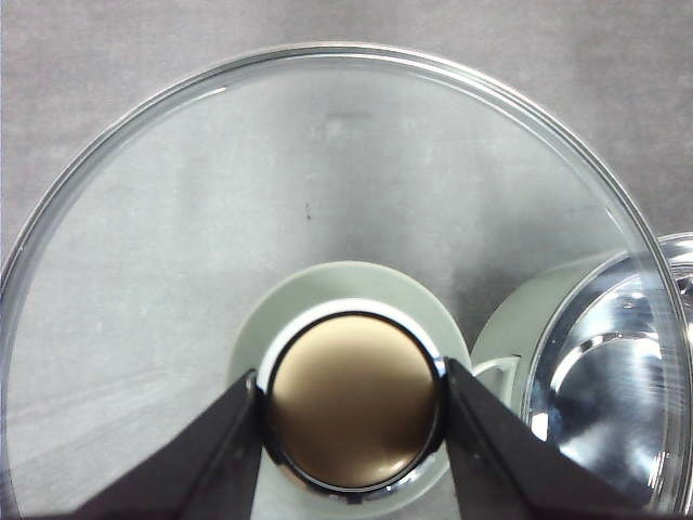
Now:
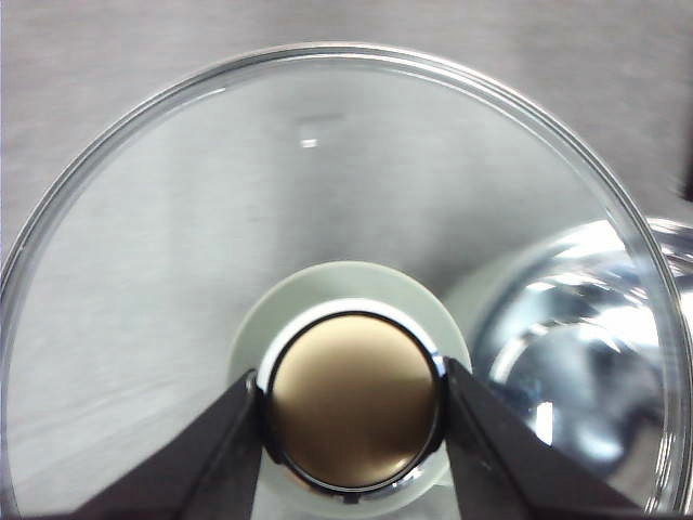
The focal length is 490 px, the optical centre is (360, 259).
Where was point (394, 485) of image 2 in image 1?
moved
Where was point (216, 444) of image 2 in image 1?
on the gripper
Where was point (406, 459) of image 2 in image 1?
moved
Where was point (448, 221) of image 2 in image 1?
[499, 227]
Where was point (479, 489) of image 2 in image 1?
on the gripper
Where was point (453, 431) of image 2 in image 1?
on the gripper
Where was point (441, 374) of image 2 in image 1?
on the gripper
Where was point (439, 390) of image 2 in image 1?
on the gripper
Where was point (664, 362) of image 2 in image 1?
out of view
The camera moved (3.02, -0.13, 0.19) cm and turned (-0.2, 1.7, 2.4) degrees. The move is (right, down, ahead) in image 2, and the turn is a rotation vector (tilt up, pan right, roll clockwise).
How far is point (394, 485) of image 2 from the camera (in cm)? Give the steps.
In image 1: it moved, so can't triangulate
Depth by eye ≈ 10.9 cm
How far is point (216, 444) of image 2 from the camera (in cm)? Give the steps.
In image 1: it moves with the camera, so can't triangulate
Depth by eye ≈ 8.8 cm
